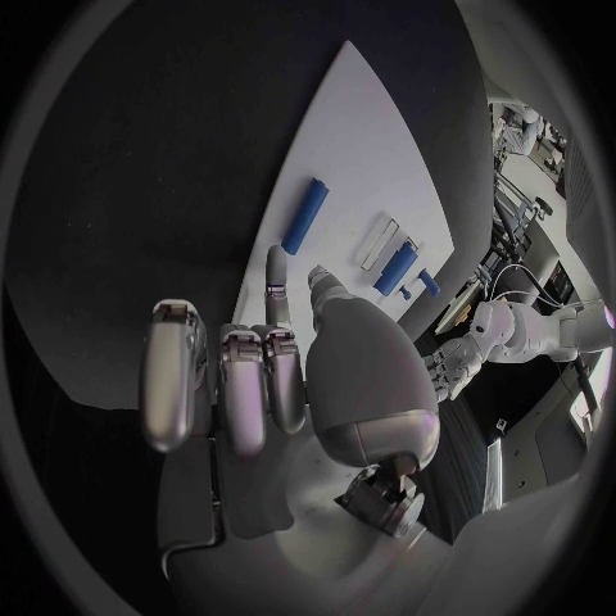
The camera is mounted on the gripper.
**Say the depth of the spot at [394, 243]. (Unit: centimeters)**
17.5

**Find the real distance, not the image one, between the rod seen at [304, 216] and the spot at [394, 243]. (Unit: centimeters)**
11.7

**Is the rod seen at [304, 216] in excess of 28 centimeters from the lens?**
no

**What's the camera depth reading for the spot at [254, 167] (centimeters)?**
9.9

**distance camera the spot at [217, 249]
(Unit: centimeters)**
12.6

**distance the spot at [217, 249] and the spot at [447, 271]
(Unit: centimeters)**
51.0

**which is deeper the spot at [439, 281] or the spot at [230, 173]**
spot at [439, 281]

